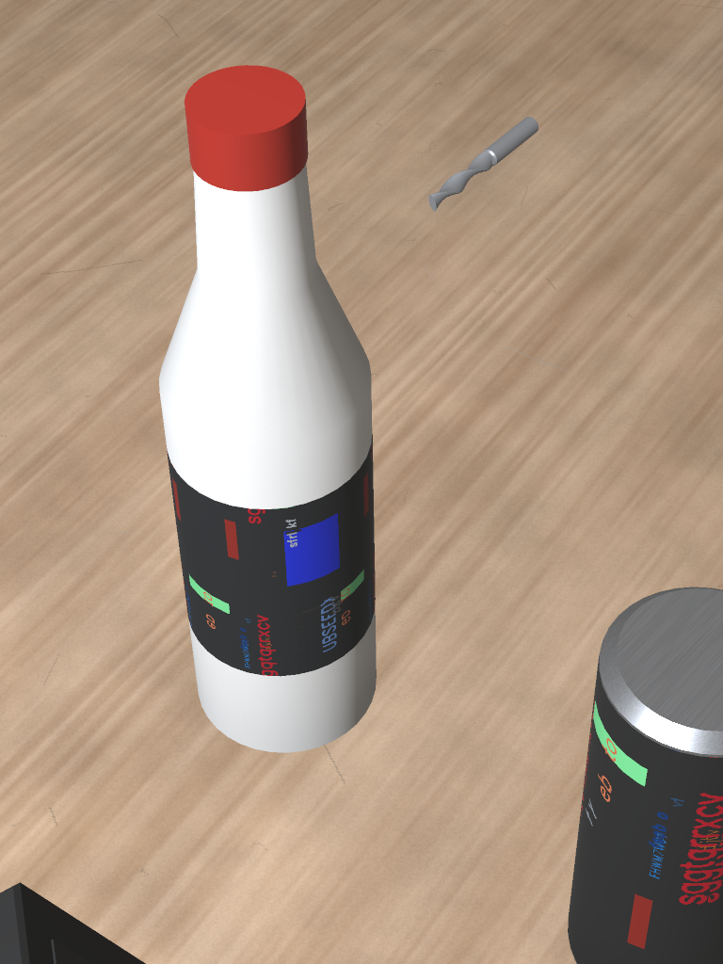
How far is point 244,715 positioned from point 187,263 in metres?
0.251

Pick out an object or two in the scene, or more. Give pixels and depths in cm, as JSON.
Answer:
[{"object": "bottle", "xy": [268, 435], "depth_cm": 51.0}]

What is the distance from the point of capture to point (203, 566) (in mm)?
557

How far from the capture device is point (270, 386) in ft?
1.652

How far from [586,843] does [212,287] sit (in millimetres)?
180

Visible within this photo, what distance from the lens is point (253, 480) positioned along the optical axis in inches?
20.48

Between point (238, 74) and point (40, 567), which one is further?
point (40, 567)

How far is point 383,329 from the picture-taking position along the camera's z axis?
29.71 inches

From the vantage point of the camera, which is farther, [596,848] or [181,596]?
[181,596]

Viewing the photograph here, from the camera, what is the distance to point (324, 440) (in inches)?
20.32

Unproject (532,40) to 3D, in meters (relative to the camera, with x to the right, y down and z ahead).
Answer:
(0.081, -0.211, 0.898)

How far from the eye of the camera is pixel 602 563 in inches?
26.20

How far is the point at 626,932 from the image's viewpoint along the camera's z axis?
0.515 m

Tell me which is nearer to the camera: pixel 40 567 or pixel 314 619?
pixel 314 619

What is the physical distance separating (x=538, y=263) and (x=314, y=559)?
274 mm

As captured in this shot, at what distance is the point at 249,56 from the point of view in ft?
2.929

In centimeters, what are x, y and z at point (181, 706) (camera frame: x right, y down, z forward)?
(-6.0, 7.4, 62.4)

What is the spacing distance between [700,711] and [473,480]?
251 millimetres
